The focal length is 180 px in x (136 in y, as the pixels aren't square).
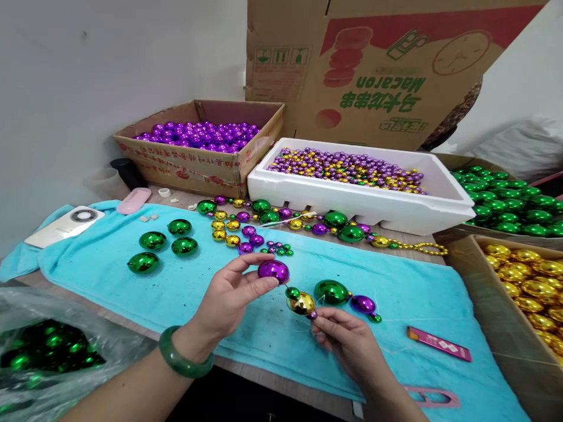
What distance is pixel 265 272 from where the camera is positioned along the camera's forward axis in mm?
216

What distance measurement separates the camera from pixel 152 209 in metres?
0.481

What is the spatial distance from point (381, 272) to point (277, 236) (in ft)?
0.807

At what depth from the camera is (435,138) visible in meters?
1.264

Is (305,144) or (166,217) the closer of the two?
(166,217)

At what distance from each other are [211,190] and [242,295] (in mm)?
444

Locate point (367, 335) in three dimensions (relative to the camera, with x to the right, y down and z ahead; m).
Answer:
(0.111, 0.220, 0.273)

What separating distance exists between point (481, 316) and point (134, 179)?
953 mm

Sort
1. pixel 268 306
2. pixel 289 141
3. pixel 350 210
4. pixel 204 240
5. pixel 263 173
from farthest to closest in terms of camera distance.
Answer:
pixel 289 141, pixel 350 210, pixel 263 173, pixel 204 240, pixel 268 306

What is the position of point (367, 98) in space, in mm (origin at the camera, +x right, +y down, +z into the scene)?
(280, -504, 708)

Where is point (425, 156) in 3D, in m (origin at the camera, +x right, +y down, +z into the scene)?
(0.425, -0.219, 0.671)

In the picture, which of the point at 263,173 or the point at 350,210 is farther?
the point at 350,210

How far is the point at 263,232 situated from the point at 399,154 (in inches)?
22.42

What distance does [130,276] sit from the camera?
336mm

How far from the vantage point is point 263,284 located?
0.196 meters

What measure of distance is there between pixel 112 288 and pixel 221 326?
12.65 inches

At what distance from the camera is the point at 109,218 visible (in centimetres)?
42.6

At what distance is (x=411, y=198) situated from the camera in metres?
0.484

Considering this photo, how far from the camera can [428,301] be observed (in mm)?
427

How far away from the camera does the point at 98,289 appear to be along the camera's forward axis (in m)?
0.308

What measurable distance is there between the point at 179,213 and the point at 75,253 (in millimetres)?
271

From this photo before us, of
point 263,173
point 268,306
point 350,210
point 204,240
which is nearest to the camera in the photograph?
point 268,306

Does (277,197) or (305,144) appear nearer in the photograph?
(277,197)
